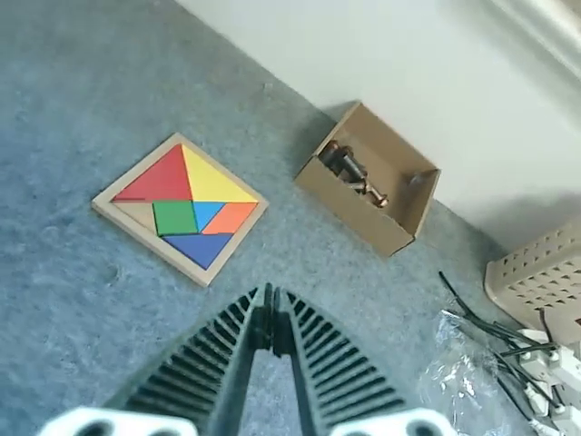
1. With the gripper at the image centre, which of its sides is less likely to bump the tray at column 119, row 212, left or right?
Right.
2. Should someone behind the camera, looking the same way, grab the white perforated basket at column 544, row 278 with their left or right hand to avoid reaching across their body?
Right.
